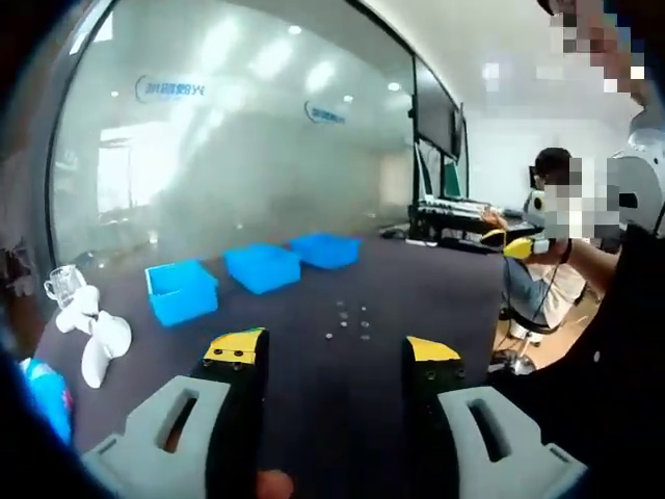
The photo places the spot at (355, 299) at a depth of 15 inches.
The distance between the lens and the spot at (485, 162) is 115 inches.
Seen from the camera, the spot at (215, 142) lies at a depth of 21 inches.
